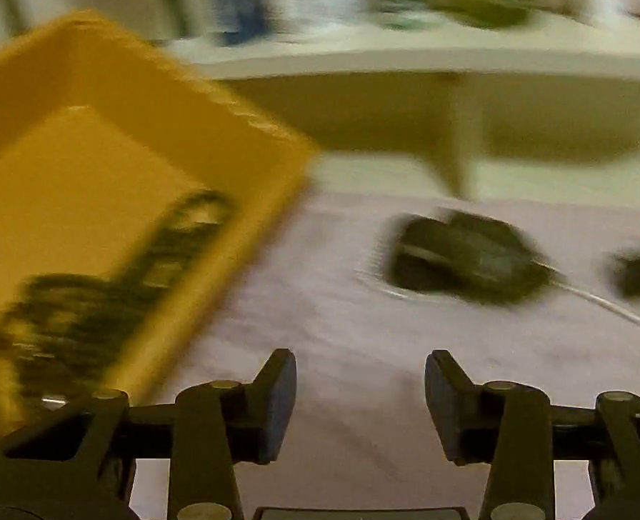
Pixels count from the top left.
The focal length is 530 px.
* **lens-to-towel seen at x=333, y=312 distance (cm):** 26.5
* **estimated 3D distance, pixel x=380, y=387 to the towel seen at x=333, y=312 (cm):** 5.4
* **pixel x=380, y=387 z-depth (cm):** 22.3
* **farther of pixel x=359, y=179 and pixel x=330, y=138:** pixel x=330, y=138
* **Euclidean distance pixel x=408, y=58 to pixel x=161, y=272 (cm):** 18.3
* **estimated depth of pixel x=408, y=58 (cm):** 27.7
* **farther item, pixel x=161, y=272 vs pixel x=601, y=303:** pixel x=161, y=272
